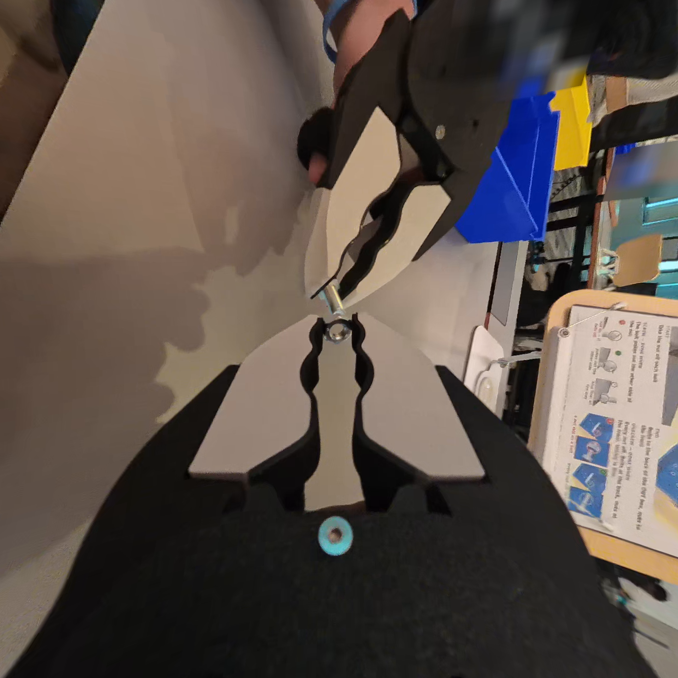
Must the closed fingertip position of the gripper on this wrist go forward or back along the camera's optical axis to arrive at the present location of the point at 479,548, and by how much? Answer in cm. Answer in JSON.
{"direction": "back", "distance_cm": 9.6}

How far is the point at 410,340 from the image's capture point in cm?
37.4

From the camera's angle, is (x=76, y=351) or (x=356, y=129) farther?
(x=76, y=351)

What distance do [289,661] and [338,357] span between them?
0.251 m

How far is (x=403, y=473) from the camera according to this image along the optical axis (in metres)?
0.065

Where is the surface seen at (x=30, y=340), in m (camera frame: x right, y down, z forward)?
(-0.155, 0.001, 0.143)

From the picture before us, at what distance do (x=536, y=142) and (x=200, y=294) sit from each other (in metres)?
0.543

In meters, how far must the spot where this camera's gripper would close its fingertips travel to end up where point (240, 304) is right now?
0.104

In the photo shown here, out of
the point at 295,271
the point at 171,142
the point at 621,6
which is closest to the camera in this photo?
the point at 621,6

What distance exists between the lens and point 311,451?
0.072 m

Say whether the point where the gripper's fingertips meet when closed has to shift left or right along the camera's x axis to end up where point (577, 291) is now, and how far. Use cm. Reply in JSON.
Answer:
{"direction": "right", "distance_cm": 34.3}

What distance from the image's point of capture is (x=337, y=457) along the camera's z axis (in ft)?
0.960

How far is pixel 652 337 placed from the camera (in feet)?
1.207

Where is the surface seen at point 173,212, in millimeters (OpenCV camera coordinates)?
(-106, -81, 182)

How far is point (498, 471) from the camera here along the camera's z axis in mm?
64

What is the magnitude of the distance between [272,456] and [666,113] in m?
1.854

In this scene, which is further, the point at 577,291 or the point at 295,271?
the point at 577,291

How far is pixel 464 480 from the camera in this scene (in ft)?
0.204

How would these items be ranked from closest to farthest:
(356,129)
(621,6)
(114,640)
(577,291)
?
(114,640) → (621,6) → (356,129) → (577,291)

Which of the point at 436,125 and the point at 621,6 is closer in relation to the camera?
the point at 621,6

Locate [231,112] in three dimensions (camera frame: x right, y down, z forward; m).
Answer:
(-0.076, -0.162, 0.203)

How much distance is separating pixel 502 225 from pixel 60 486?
20.05 inches

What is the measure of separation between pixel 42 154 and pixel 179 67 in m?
0.100

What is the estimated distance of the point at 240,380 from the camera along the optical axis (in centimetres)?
8.8

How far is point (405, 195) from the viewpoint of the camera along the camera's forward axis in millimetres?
151

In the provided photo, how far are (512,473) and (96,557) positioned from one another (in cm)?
8.2

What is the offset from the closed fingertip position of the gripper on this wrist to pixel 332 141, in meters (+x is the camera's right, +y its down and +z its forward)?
(-0.002, -0.079, -0.016)
